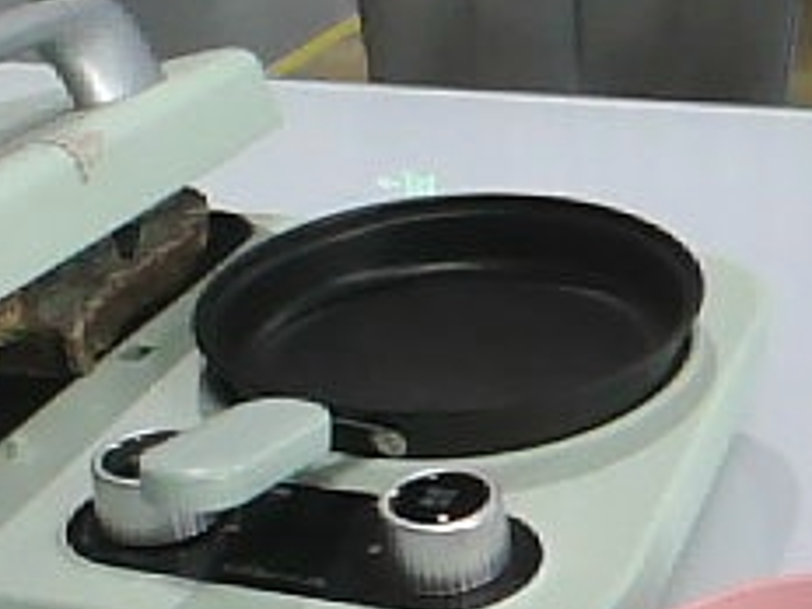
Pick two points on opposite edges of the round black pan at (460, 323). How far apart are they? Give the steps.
Real size ~ 15.7 cm
Opposite edges: (197, 325), (691, 325)
Size in the image = 691 - 197 = 494 px
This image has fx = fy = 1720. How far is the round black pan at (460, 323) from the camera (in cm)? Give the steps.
Distance = focal length * real size / size in the image = 1720 * 15.7 / 494 = 54.7 cm
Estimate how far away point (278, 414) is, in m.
0.453
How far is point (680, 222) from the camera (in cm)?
80.3
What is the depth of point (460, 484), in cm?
44.7
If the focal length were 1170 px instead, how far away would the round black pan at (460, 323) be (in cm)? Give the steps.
Distance = focal length * real size / size in the image = 1170 * 15.7 / 494 = 37.2 cm
